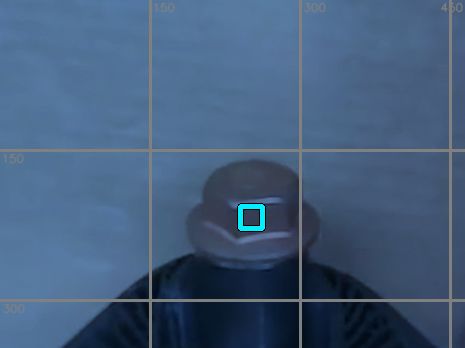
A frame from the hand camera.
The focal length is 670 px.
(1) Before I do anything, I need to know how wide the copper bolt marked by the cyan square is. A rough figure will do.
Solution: 2 centimeters
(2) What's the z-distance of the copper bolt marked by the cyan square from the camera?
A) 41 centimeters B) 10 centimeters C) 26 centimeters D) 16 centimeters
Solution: B
